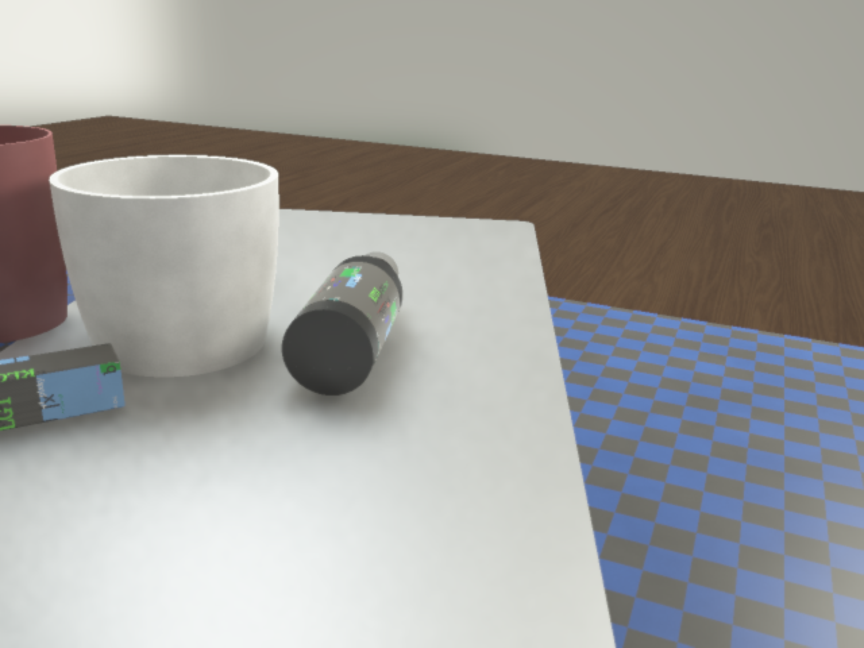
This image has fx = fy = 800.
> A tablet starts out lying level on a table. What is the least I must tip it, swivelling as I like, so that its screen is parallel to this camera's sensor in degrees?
69 deg.
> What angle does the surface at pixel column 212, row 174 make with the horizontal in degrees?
89 deg.
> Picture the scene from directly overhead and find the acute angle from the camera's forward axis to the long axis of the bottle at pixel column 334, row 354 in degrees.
6 deg.
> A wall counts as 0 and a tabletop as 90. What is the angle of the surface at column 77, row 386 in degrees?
0 deg.
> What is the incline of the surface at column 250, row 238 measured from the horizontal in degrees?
88 deg.
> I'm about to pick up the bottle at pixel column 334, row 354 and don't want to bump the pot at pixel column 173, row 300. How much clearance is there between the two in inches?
1.0 in.
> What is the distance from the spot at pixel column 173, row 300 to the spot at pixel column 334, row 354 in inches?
3.6 in.
